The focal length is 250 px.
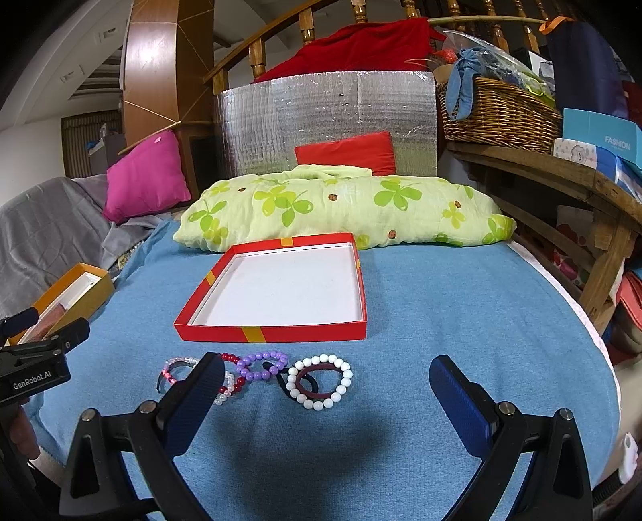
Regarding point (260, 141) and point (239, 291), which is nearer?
point (239, 291)

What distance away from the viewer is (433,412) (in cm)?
19.8

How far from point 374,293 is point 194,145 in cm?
105.3

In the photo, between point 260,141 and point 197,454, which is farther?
point 260,141

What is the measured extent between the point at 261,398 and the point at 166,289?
0.360 meters

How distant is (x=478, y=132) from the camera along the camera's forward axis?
0.533 meters

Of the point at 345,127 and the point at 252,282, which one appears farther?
the point at 345,127

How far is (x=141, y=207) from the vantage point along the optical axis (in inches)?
27.73

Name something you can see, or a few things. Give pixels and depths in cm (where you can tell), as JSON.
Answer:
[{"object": "green clover-print pillow", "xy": [345, 209], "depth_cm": 49.2}, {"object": "white-bead bracelet", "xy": [321, 381]}, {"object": "wicker basket", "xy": [498, 114], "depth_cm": 44.9}, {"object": "clear bangle", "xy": [175, 371]}, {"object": "empty red tray", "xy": [273, 334], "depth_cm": 29.3}]

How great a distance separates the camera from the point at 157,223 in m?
0.718

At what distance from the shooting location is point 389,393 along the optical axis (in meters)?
0.226

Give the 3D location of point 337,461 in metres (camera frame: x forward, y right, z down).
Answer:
(0.173, 0.010, 0.155)

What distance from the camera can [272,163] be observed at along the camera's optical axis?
104.5cm

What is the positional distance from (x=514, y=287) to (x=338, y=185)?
421 mm

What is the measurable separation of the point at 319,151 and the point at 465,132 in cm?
59.3

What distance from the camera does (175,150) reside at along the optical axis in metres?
0.763

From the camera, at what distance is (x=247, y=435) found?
0.649ft

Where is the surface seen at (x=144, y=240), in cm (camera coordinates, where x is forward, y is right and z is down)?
(65.9, -60.9, -14.3)
